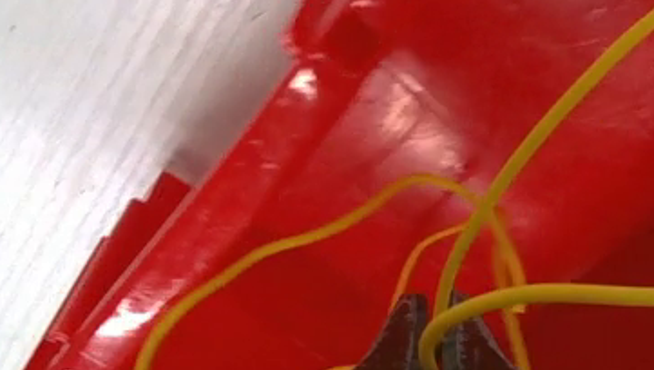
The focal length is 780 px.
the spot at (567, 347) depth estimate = 203 millimetres
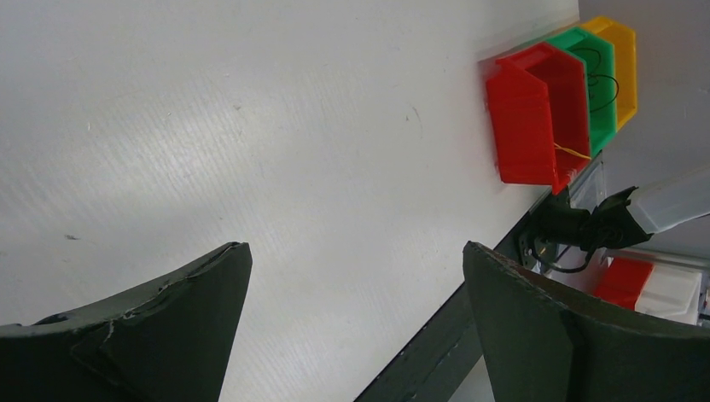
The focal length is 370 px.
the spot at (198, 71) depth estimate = 256 millimetres
